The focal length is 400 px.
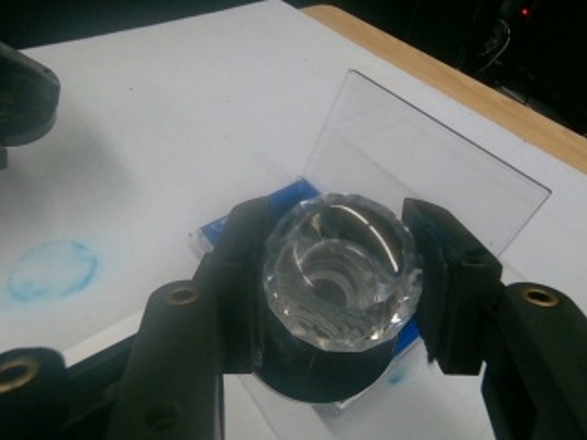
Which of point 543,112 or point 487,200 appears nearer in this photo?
point 487,200

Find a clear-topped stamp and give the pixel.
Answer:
[342, 270]

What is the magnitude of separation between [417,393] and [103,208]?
0.762ft

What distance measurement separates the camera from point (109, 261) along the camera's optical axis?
25.1 centimetres

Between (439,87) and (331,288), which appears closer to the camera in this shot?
(331,288)

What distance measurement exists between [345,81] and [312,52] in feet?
0.776

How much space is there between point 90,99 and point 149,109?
5.6 centimetres

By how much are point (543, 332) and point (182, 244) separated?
231 mm

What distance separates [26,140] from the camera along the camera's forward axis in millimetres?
228

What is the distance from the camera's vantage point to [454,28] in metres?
1.383

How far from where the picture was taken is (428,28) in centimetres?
134.5

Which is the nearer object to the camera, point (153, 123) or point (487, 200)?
point (487, 200)

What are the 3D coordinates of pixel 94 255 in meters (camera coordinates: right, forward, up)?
(-0.125, 0.253, -0.022)

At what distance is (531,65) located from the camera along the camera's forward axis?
5.604 ft

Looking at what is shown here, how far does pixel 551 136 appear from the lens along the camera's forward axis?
16.18 inches

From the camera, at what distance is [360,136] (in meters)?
0.258

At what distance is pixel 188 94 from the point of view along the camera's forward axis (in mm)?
385

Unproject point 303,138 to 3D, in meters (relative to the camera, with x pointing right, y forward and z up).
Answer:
(0.009, 0.350, 0.072)
